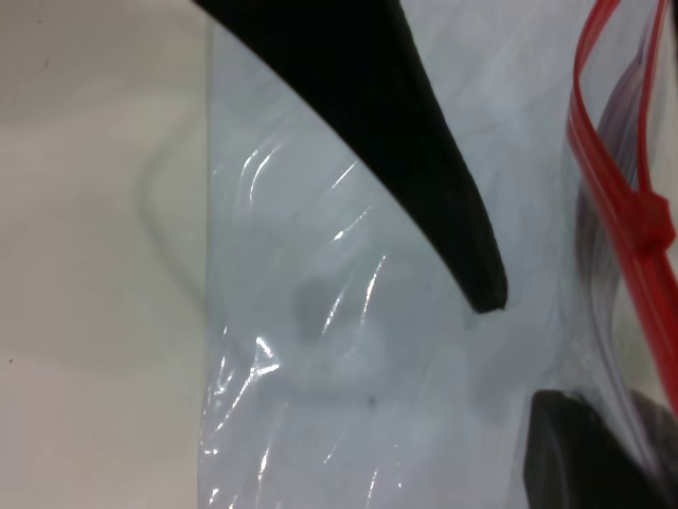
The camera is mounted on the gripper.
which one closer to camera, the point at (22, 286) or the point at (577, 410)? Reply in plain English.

In the depth comparison of the point at (22, 286) and the point at (577, 410), the closer one is the point at (577, 410).

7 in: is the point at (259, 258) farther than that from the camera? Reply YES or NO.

YES

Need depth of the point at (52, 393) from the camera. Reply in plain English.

The distance from the camera to the point at (52, 393) is 11.4 in.

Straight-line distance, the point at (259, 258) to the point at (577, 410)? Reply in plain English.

The direct distance between the point at (259, 258) and the point at (577, 410) works out to 7.9 in.

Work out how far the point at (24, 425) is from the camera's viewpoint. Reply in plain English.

Seen from the camera, the point at (24, 425) lies at a depth of 11.3 in.

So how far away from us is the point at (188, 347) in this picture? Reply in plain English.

The distance between the lens and the point at (188, 347) is 11.1 in.

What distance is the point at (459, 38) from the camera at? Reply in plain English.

The z-distance from the camera to the point at (459, 38) is 12.7 in.

